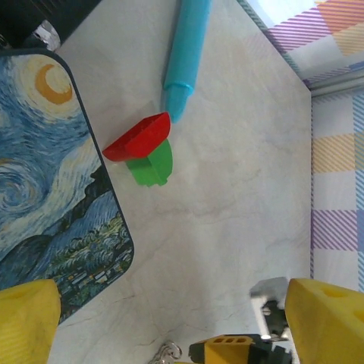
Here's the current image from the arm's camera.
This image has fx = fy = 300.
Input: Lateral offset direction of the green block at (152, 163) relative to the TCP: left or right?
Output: left
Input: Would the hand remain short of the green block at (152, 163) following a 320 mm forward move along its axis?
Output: Nope.
